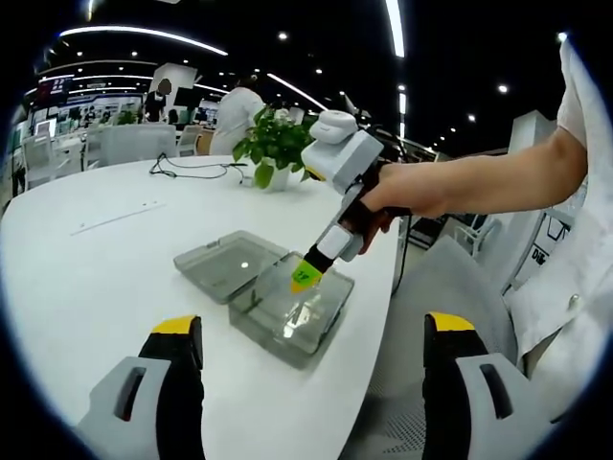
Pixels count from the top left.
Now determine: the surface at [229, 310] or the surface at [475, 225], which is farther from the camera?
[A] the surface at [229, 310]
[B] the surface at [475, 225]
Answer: [B] the surface at [475, 225]
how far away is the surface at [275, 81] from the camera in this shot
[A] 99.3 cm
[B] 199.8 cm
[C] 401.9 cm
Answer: [C] 401.9 cm
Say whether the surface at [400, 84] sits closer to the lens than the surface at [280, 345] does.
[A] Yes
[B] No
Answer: [B] No
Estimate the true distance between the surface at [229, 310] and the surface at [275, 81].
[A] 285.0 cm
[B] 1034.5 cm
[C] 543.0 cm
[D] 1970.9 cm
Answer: [C] 543.0 cm
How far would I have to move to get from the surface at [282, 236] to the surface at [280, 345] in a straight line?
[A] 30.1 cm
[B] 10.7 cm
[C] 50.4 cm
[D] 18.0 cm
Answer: [A] 30.1 cm
